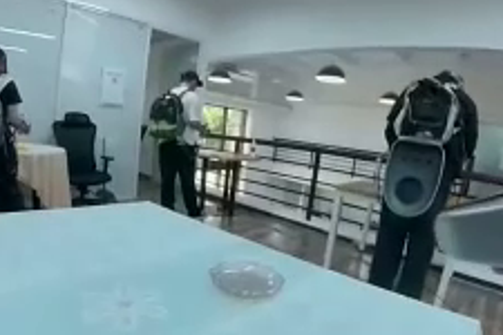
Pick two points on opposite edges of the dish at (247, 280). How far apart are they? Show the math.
Actual size ≈ 16.2 cm
Opposite edges: (211, 280), (285, 280)
Apparent size = 285 - 211 = 74 px
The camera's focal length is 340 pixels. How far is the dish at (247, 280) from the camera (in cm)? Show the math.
Distance = focal length · actual size / apparent size = 340 · 16.2 / 74 = 74.4 cm
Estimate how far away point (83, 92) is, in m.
3.378
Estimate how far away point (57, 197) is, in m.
2.697
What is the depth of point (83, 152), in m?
3.305
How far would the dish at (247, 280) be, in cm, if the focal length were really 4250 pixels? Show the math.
Distance = focal length · actual size / apparent size = 4250 · 16.2 / 74 = 930.4 cm
